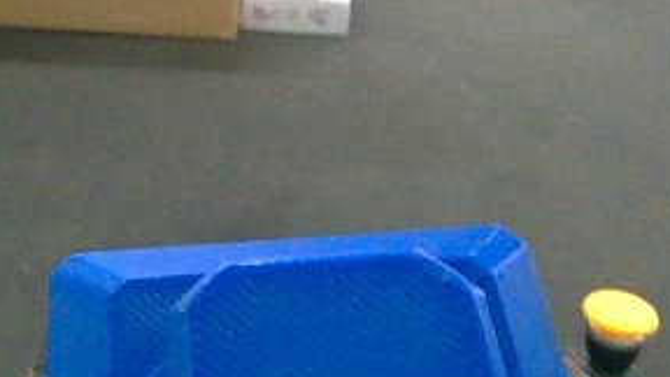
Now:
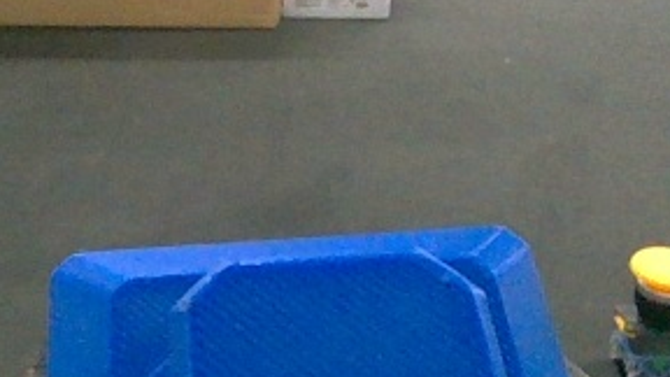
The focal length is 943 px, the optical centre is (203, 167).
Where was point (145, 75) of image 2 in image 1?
[99, 82]
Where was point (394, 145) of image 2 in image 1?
[349, 167]
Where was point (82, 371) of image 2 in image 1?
on the gripper
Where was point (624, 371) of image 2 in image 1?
out of view
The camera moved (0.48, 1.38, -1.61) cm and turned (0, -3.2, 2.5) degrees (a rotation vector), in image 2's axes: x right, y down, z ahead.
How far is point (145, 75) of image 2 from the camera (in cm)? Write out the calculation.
Match in image 1: (99, 82)
Lens distortion: small
Without the rotation = (99, 82) rotated by (0, 3.2, -2.5) degrees = (148, 86)
Disparity in y = 86 - 75 = 11 px
Pixels from centre = 86 - 167 = -81 px
Depth = (focal length * move down - pixels from centre * move ahead) / disparity = (943 * 1.38 - (-81) * (-1.61)) / 11 = (1301.34 - 130.41) / 11 = 1170.93 / 11 = 106.4 cm
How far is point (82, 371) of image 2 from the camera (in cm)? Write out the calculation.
Match in image 1: it moves with the camera, so can't triangulate
Estimated depth: about 7.9 cm
